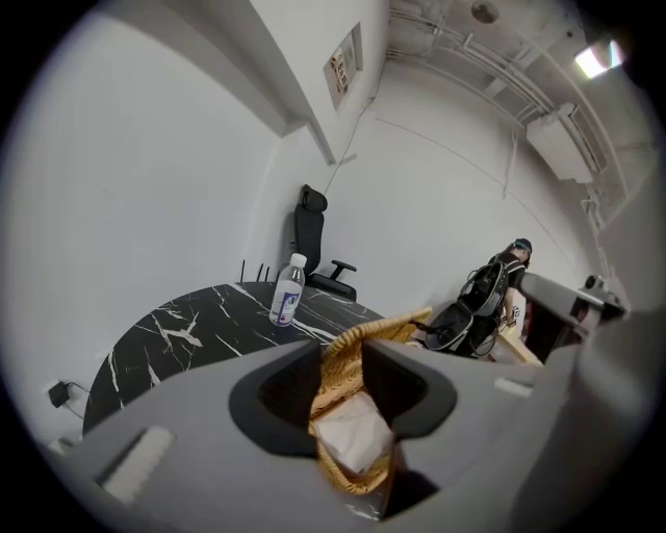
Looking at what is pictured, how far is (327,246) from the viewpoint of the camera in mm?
1567

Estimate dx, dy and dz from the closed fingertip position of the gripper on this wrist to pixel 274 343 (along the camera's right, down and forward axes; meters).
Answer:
(-0.134, 0.115, 0.187)

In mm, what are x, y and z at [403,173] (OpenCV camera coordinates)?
(660, -856, 1291)

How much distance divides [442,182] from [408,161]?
395 millimetres

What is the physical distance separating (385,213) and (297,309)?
1293 millimetres

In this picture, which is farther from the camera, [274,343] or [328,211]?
[328,211]

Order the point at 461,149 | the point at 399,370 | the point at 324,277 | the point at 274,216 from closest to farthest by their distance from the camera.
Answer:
the point at 399,370, the point at 274,216, the point at 324,277, the point at 461,149

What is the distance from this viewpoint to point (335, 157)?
1.18 m

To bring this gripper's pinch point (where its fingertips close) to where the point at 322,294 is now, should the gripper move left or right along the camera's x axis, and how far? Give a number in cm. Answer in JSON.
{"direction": "left", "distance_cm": 5.2}

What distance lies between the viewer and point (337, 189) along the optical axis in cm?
142.2

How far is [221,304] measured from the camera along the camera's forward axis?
0.33 metres

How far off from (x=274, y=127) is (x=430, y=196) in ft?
4.62

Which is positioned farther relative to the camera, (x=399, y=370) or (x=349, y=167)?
(x=349, y=167)

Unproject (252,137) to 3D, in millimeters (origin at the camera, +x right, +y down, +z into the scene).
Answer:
(-360, -557, 534)

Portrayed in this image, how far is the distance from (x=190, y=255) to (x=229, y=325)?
45.2 cm

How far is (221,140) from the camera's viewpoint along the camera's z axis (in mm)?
406

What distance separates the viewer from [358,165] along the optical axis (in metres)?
1.34

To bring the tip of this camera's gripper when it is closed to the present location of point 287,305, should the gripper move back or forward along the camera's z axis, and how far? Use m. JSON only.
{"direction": "forward", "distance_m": 0.223}

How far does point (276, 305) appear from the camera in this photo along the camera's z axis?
33.8 cm

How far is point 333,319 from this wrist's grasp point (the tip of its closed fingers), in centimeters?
36.9

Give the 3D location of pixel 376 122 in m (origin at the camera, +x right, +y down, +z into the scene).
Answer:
(0.418, -1.388, 1.194)

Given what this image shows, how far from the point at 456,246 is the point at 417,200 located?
623mm

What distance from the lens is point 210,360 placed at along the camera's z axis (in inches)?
7.77

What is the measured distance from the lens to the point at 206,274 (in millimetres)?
630

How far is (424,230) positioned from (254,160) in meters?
1.48

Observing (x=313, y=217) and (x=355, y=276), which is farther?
(x=355, y=276)

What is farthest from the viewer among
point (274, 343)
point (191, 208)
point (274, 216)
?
point (274, 216)
